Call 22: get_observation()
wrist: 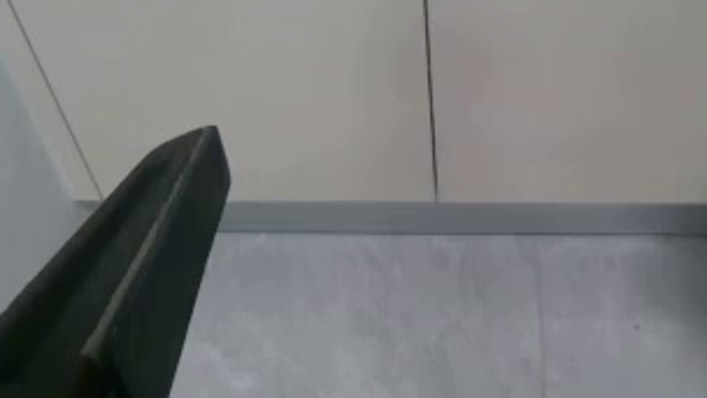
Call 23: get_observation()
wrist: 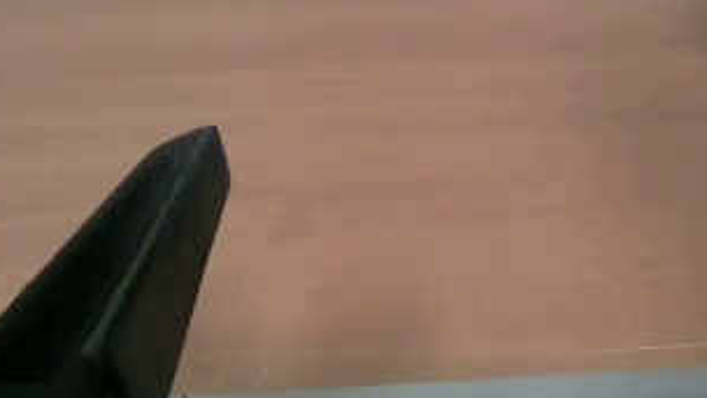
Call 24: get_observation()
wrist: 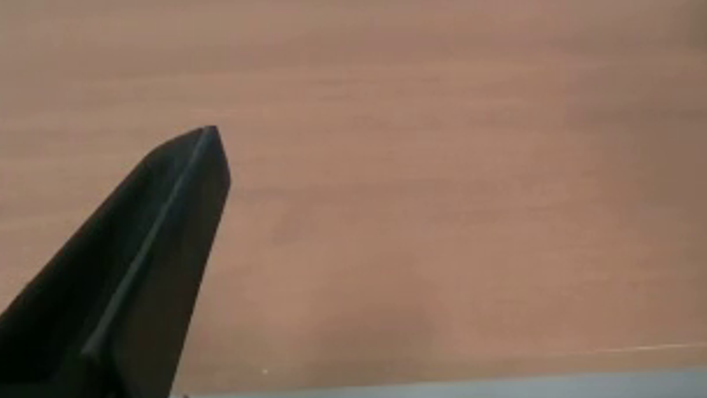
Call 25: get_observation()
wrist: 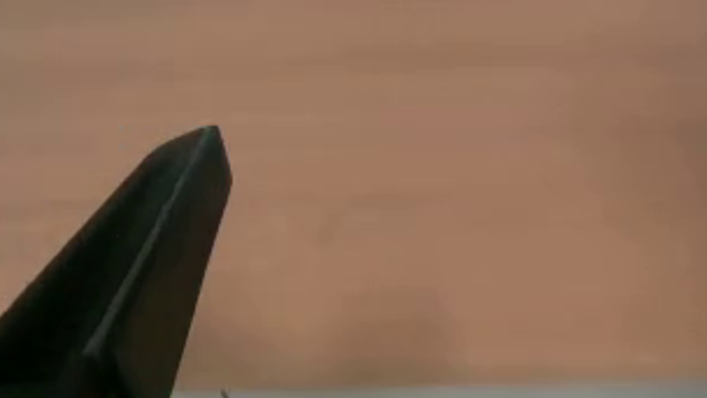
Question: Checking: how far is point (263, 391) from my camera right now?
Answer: 36.0 cm

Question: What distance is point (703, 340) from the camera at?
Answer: 34.6 cm

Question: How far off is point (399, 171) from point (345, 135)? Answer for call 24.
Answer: 4.6 cm

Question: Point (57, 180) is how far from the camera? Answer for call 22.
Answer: 96.2 cm

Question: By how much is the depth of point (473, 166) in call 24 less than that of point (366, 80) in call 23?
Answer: 6.9 cm

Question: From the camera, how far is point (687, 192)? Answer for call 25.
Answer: 41.5 cm

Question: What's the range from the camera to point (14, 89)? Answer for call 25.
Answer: 56.5 cm

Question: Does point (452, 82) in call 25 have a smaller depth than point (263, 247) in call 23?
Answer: No

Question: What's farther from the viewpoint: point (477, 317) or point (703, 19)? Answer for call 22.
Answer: Point (477, 317)

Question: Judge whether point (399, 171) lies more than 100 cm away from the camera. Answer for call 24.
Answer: No

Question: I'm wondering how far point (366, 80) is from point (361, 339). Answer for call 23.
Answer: 20.4 cm

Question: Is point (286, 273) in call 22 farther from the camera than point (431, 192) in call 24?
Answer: Yes

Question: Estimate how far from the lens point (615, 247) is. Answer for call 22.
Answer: 98.9 cm

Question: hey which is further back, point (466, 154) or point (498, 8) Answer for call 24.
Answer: Point (498, 8)

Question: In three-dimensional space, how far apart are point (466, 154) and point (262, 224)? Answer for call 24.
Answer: 12.4 cm

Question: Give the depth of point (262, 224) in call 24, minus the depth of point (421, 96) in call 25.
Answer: -8.6 cm

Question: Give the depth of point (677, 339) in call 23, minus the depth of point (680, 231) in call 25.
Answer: -5.4 cm

